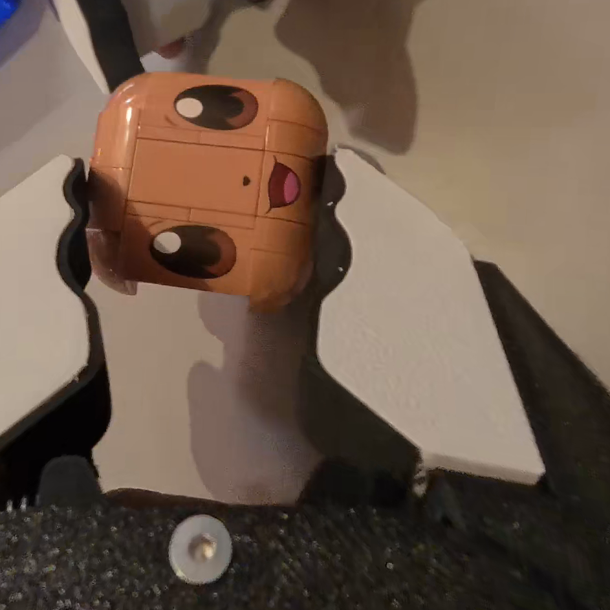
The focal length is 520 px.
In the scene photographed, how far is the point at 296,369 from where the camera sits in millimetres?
164

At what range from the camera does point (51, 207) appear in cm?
9.4

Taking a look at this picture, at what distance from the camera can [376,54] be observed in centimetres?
16.6

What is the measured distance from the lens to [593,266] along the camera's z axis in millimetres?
139

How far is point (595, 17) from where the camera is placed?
0.144 meters

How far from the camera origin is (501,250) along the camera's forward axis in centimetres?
14.7

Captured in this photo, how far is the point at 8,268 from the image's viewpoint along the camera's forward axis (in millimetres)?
81

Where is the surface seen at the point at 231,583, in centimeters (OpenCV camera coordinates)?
(-0.8, 2.4, 5.4)

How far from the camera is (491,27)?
0.504 feet

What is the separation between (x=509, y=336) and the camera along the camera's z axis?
0.086 meters

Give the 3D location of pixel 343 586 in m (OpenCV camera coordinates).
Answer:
(0.002, 0.024, 0.055)
